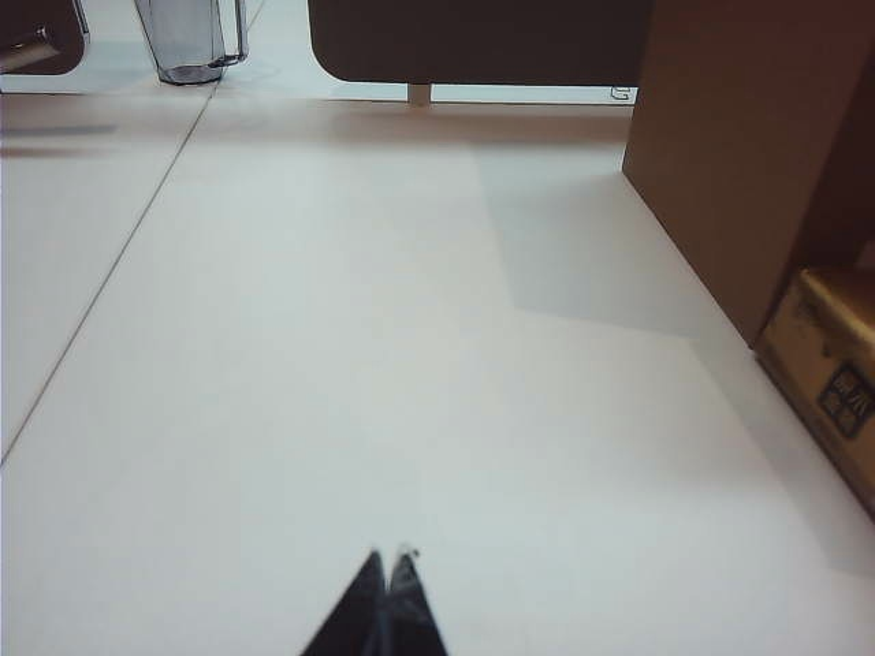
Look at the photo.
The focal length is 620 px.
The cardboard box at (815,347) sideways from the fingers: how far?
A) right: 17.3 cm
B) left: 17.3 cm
A)
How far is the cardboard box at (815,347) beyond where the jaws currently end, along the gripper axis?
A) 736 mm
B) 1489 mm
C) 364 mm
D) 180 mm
D)
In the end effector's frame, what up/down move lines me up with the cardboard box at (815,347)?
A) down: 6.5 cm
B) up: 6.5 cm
A)
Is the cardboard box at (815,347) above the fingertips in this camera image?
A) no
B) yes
B)
